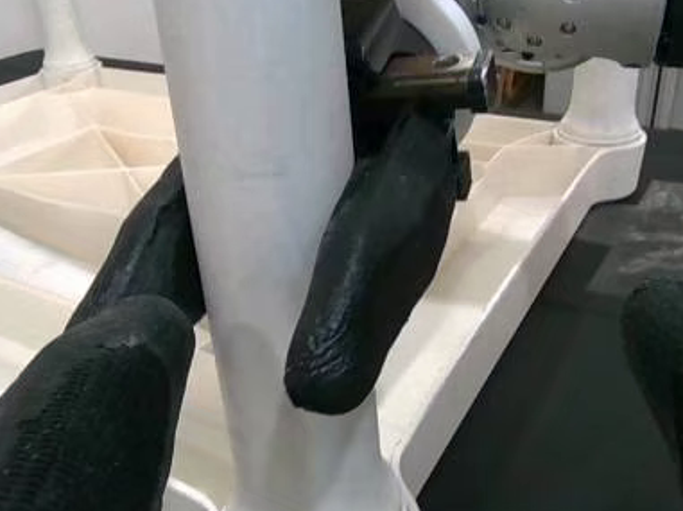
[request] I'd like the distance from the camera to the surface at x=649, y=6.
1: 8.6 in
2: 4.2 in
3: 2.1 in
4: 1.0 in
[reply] 1
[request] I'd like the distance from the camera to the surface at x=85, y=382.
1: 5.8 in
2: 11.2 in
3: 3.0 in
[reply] 3
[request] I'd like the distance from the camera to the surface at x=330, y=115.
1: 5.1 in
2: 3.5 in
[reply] 1
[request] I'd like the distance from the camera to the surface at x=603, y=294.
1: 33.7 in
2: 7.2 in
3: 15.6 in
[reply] 3
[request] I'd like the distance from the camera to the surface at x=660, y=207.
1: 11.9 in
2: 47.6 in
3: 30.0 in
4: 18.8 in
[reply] 4
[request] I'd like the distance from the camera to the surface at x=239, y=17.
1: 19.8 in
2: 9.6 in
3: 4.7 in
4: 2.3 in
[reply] 3
